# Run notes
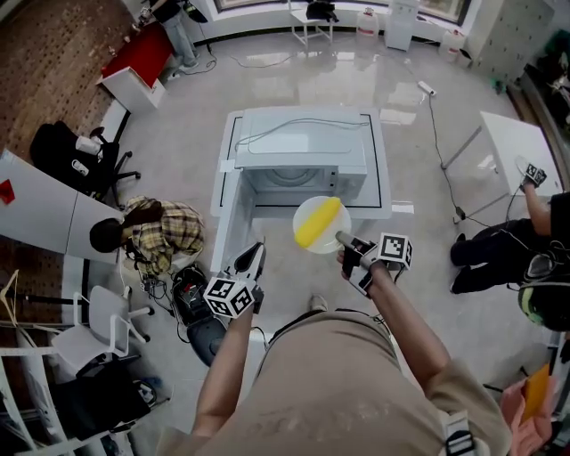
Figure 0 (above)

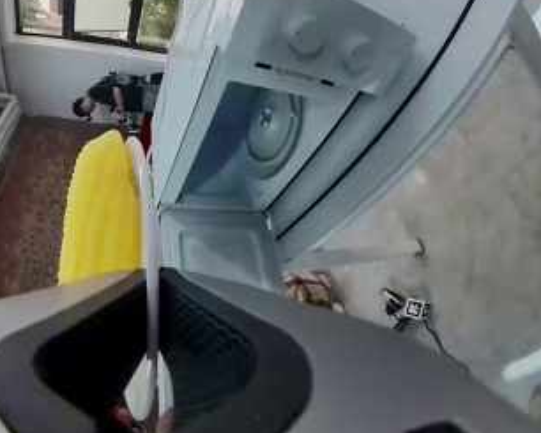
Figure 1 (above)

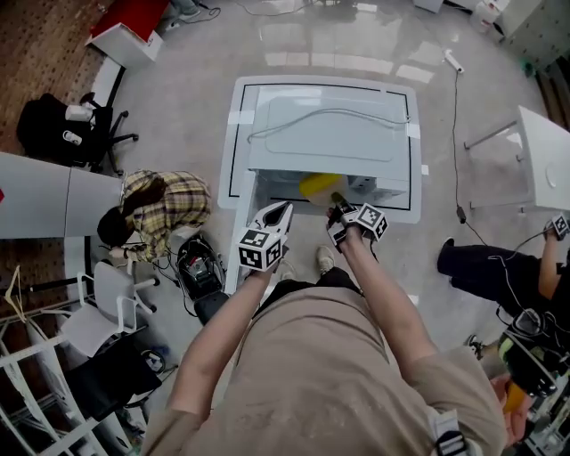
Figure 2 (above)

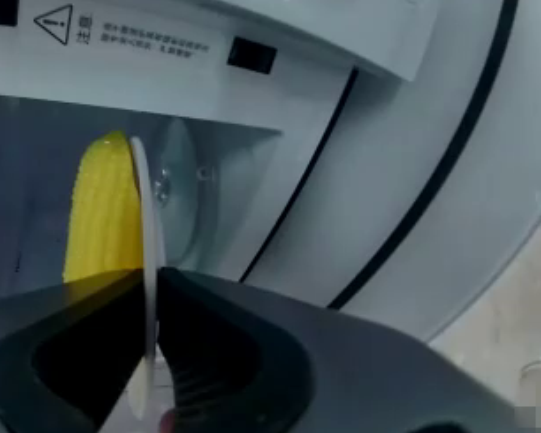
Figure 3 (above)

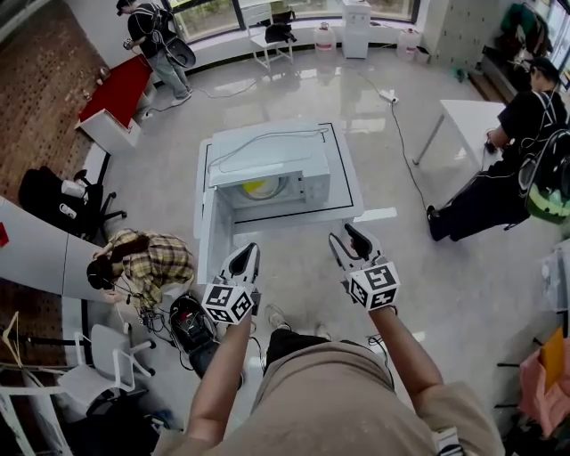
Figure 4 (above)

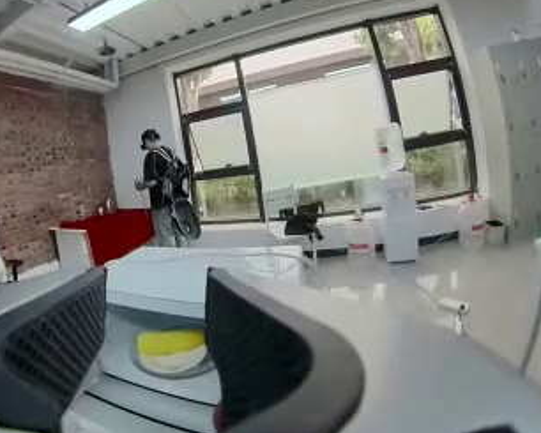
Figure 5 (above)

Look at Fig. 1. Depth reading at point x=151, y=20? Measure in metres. 2.44 m
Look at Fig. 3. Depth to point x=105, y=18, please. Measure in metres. 0.06 m
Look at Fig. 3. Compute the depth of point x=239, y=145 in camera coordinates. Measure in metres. 0.17 m
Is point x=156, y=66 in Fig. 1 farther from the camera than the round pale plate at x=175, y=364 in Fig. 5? yes
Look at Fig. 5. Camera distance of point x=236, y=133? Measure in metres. 3.45 m
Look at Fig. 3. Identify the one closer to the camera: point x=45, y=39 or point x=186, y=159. point x=45, y=39
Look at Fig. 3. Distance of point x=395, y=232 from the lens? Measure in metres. 0.16 m
